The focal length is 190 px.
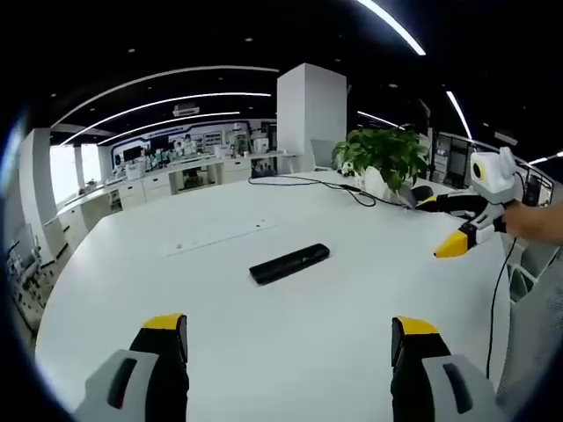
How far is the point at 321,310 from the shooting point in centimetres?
23.6

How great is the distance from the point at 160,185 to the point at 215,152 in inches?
48.88

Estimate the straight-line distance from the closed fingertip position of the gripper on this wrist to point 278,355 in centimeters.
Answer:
11.1

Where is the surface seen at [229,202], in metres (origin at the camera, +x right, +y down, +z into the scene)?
(-0.228, -0.082, 0.654)

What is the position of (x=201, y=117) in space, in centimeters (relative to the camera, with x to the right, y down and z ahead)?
(-250.0, -300.8, 412.6)

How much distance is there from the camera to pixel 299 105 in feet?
8.929

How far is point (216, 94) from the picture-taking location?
139.28 inches

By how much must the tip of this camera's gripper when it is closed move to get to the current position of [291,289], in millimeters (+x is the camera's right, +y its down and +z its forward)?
(3, 49, 151)

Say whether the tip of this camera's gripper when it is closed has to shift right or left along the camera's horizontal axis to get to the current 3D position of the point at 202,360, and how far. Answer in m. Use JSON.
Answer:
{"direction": "left", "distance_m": 0.101}

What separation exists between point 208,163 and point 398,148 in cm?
236.5

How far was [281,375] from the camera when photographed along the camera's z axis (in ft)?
0.491

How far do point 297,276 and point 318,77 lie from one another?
3.467 m

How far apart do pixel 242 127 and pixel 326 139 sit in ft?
9.085

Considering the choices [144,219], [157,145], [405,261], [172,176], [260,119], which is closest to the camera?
[405,261]

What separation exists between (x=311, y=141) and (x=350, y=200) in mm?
1733

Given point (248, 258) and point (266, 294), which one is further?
point (248, 258)

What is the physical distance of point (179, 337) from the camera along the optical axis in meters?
0.070

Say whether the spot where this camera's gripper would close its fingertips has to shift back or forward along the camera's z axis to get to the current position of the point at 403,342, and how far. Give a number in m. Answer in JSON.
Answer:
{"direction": "back", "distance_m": 0.059}

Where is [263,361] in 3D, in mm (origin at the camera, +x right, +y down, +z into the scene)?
(-31, 153, 166)

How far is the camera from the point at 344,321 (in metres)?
0.217

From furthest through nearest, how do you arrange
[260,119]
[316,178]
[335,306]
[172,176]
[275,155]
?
[260,119] > [275,155] > [172,176] > [316,178] > [335,306]

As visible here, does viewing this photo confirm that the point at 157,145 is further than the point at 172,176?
Yes

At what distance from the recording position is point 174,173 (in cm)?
234.6

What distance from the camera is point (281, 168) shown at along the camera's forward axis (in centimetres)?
350.2

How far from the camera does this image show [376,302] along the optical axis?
0.241 metres

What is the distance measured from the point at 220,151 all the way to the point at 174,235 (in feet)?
9.314

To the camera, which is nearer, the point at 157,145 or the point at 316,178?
the point at 316,178
